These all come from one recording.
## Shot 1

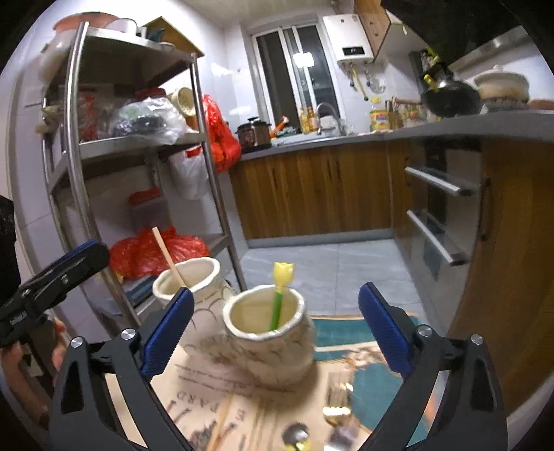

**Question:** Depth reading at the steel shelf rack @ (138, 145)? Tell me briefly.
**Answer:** Estimated at 449 mm.

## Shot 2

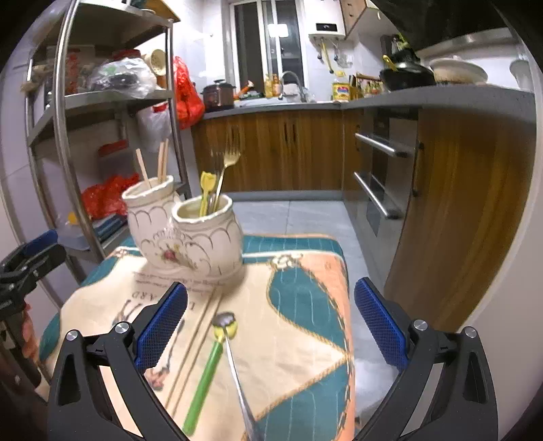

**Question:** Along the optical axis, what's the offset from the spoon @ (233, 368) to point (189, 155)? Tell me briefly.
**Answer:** Just about 1385 mm.

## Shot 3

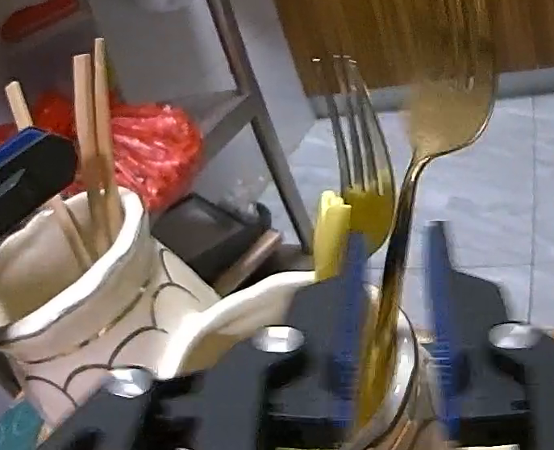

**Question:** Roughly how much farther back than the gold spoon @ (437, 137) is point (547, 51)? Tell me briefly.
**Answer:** By about 1075 mm.

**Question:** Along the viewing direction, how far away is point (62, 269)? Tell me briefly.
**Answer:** 200 mm or so.

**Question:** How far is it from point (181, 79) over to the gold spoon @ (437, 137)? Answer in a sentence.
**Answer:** My estimate is 1110 mm.

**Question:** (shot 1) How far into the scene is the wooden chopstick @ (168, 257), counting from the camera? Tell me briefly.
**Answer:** Roughly 235 mm from the viewpoint.

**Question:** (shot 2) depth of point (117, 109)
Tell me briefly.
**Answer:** Somewhere near 690 mm.

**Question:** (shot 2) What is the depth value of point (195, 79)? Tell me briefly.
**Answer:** Roughly 1463 mm.

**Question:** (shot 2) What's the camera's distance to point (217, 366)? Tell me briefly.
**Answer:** Close to 164 mm.

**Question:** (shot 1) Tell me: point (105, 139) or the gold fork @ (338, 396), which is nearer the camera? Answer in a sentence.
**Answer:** It's the gold fork @ (338, 396).

